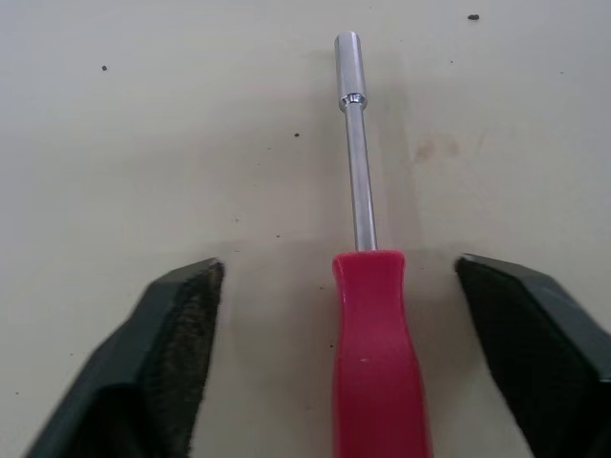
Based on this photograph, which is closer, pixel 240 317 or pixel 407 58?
pixel 240 317

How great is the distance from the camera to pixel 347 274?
90 millimetres

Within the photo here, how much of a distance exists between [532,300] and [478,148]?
64 millimetres

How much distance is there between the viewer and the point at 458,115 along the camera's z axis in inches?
4.86

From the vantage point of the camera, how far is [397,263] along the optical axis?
3.59 inches

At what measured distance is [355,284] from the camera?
90 mm

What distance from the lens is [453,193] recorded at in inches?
4.47

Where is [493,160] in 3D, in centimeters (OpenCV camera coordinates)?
(5.7, -2.2, 11.7)

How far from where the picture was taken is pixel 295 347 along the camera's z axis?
0.10 meters

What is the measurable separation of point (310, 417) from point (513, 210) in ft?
0.27

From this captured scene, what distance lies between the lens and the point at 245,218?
11.3 centimetres

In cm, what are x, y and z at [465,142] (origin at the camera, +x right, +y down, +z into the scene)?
(5.0, -2.9, 12.0)

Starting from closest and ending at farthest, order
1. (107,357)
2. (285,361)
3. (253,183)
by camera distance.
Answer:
1. (107,357)
2. (285,361)
3. (253,183)

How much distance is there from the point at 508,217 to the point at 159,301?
0.316 feet

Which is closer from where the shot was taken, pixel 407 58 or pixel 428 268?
pixel 428 268

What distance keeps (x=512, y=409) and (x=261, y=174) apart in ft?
0.29

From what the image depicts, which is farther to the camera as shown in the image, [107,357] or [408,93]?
[408,93]

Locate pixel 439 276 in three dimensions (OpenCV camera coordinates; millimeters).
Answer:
(36, 12, 104)

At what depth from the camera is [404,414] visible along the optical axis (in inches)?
3.12

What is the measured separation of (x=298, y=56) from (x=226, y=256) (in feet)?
0.25

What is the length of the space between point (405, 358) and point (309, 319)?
0.03 meters

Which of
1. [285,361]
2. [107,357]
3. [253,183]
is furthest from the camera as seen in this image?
[253,183]

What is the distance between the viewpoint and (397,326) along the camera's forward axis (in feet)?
0.28
